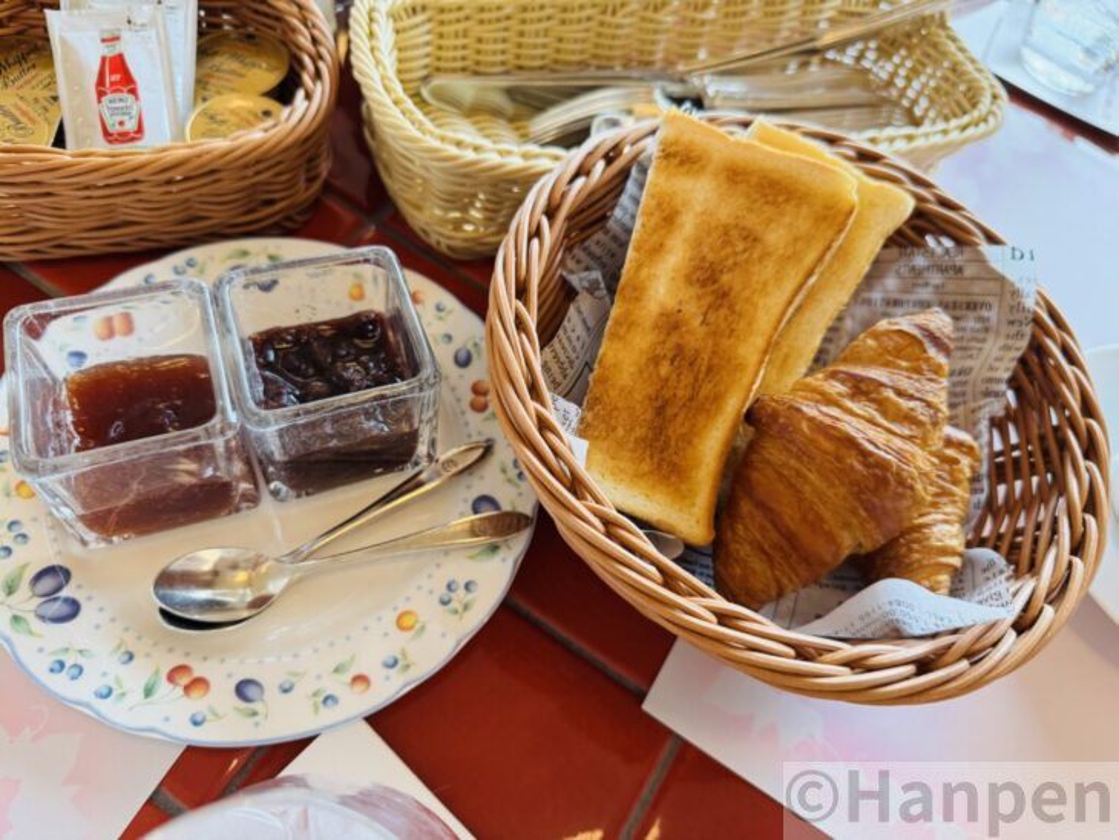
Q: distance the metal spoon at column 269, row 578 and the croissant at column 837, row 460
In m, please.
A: 0.205
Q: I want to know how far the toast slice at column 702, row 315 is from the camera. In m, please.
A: 0.463
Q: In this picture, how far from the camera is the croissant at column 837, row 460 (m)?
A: 0.418
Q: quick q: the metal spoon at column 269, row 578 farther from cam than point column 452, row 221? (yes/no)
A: No.
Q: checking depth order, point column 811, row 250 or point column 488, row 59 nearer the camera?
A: point column 811, row 250
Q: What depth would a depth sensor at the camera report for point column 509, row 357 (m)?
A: 0.406
